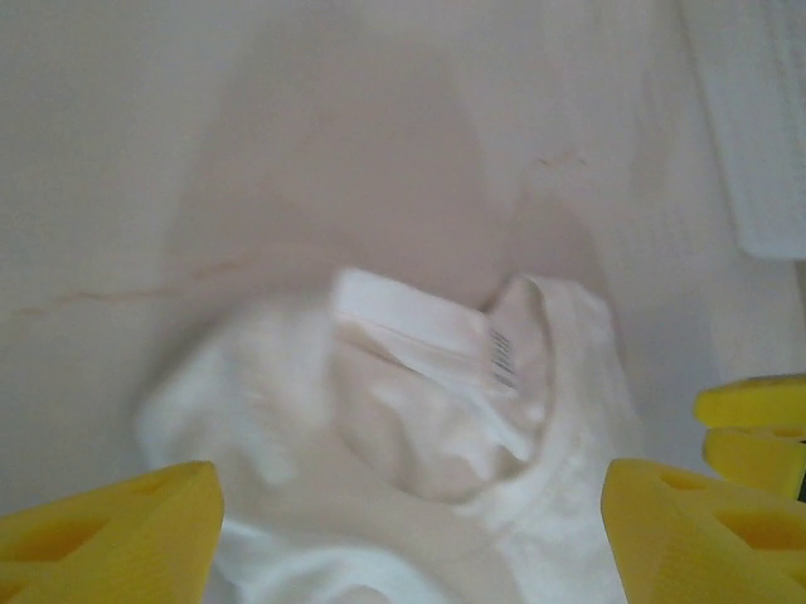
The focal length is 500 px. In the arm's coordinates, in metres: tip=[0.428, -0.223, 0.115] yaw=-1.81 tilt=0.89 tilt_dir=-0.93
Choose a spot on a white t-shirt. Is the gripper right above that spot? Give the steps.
White t-shirt: pixel (412, 446)
Where the gripper would land: (286, 459)
Offset right in the picture ≈ 0.052 m
Offset up in the picture ≈ 0.000 m
Picture right, in the arm's axes = (cos(yaw), sin(yaw)) = (cos(-1.81), sin(-1.81)) = (-0.237, -0.972)
Picture up, in the arm's axes = (-sin(yaw), cos(yaw)) = (0.972, -0.237)
Move = offset right × picture right + offset up × picture up = 0.052 × (-0.237, -0.972) + 0.000 × (0.972, -0.237) = (-0.012, -0.051) m
Target = tip + move = (0.428, -0.223) + (-0.012, -0.051) = (0.416, -0.274) m
Length of the move = √((-0.012)² + (-0.051)²) = 0.052 m
Lined up (within 0.02 m)? 0.052 ≥ 0.02, so no
